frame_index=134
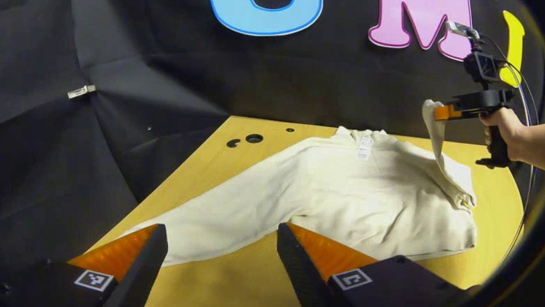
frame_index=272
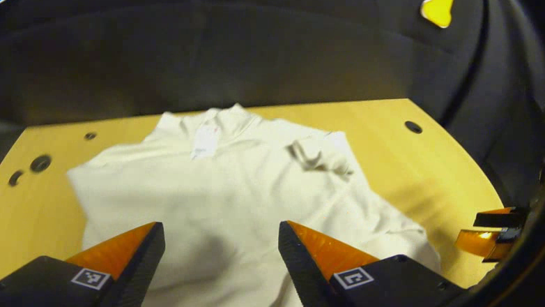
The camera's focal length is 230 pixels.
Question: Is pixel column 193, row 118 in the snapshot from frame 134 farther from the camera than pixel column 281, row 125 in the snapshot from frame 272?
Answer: yes

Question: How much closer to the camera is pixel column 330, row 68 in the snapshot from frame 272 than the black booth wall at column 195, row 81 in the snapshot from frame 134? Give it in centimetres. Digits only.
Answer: 29

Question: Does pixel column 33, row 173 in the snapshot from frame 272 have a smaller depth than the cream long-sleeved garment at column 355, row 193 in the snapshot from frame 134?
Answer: yes

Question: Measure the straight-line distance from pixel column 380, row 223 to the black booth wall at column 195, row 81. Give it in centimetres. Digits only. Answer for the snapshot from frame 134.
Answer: 71

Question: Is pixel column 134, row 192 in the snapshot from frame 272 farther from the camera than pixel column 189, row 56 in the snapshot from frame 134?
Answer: no

